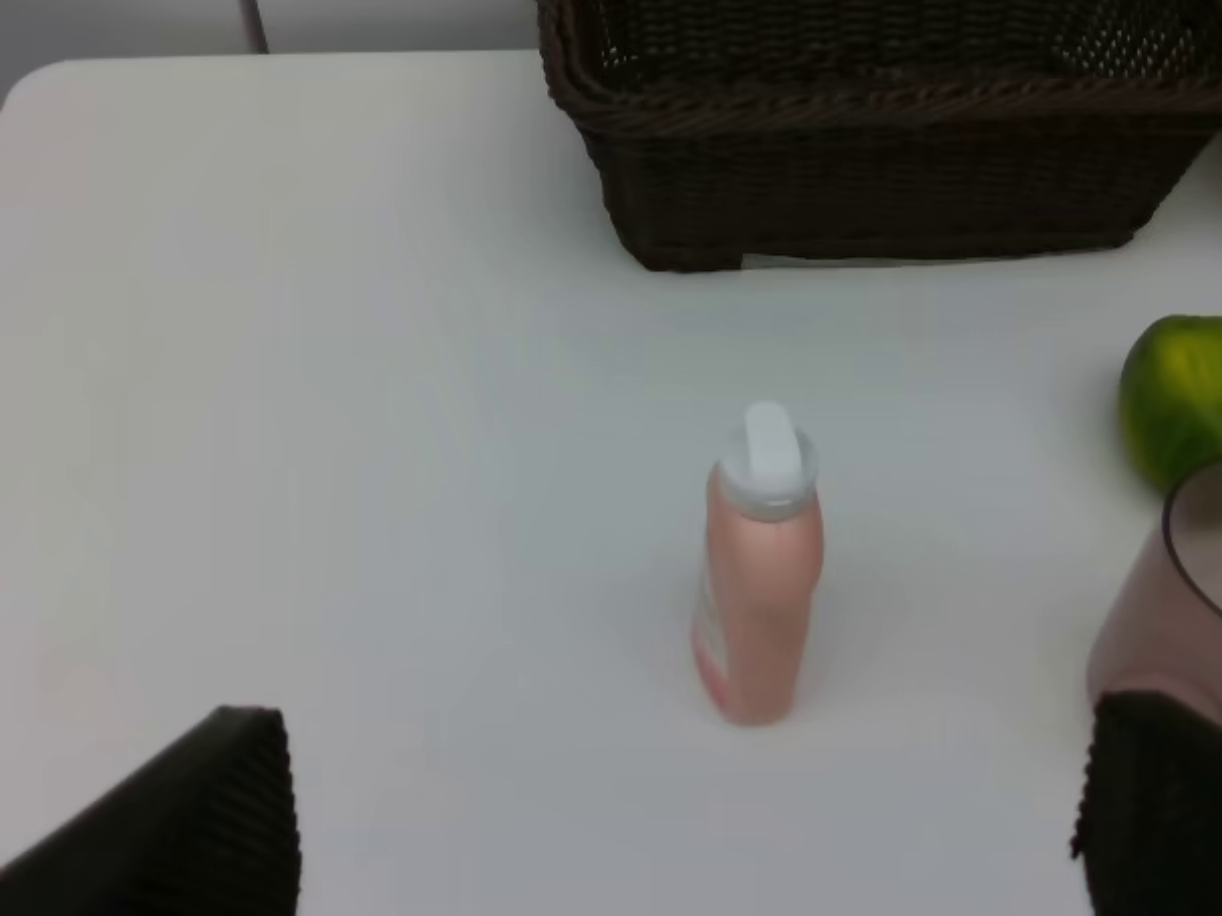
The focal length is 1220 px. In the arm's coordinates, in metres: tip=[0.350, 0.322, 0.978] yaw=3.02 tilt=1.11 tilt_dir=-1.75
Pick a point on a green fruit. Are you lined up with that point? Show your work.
Green fruit: at (1206, 397)
Where the gripper would land if it went straight down: below the image
Error right in the image ≈ 0.213 m
Error up in the image ≈ 0.233 m
Image right, in the arm's axes = (cos(yaw), sin(yaw)) = (cos(3.02), sin(3.02)) = (-0.993, 0.121)
Image up, in the arm's axes = (-sin(yaw), cos(yaw)) = (-0.121, -0.993)
Move = error right × image right + error up × image up = 0.213 × (-0.993, 0.121) + 0.233 × (-0.121, -0.993) = (-0.240, -0.206) m
Target = tip + move = (0.350, 0.322) + (-0.240, -0.206) = (0.110, 0.116) m
Distance to move = √((-0.240)² + (-0.206)²) = 0.316 m
Lined up (within 0.02 m)? 0.316 ≥ 0.02, so no
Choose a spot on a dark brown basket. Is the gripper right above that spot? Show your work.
Dark brown basket: at (886, 172)
Where the gripper would land if it went straight down: below the image
Error right in the image ≈ 0.111 m
Error up in the image ≈ 0.337 m
Image right, in the arm's axes = (cos(yaw), sin(yaw)) = (cos(3.02), sin(3.02)) = (-0.993, 0.121)
Image up, in the arm's axes = (-sin(yaw), cos(yaw)) = (-0.121, -0.993)
Move = error right × image right + error up × image up = 0.111 × (-0.993, 0.121) + 0.337 × (-0.121, -0.993) = (-0.151, -0.321) m
Target = tip + move = (0.350, 0.322) + (-0.151, -0.321) = (0.199, 0.001) m
Distance to move = √((-0.151)² + (-0.321)²) = 0.355 m
Lined up (within 0.02 m)? 0.355 ≥ 0.02, so no
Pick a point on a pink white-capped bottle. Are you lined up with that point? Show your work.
Pink white-capped bottle: at (759, 580)
Where the gripper would land if it went straight down: below the image
Error right in the image ≈ 0.045 m
Error up in the image ≈ 0.133 m
Image right, in the arm's axes = (cos(yaw), sin(yaw)) = (cos(3.02), sin(3.02)) = (-0.993, 0.121)
Image up, in the arm's axes = (-sin(yaw), cos(yaw)) = (-0.121, -0.993)
Move = error right × image right + error up × image up = 0.045 × (-0.993, 0.121) + 0.133 × (-0.121, -0.993) = (-0.061, -0.127) m
Target = tip + move = (0.350, 0.322) + (-0.061, -0.127) = (0.289, 0.195) m
Distance to move = √((-0.061)² + (-0.127)²) = 0.141 m
Lined up (within 0.02 m)? 0.141 ≥ 0.02, so no
